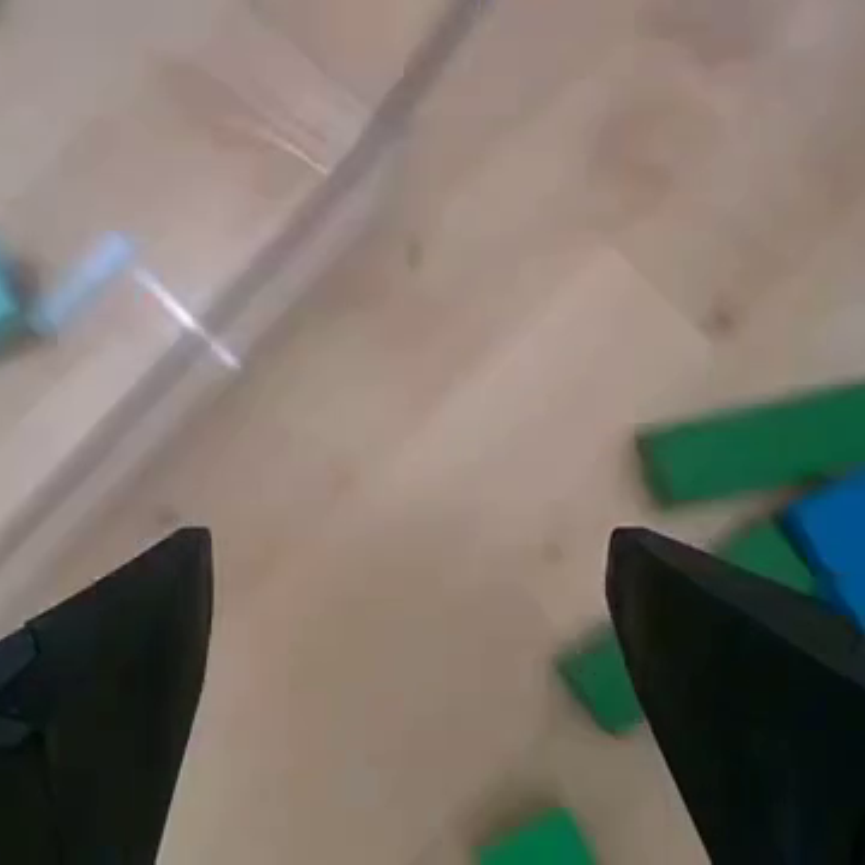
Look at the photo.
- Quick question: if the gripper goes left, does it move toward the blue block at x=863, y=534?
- Nope.
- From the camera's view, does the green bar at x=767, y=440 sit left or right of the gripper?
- Right.
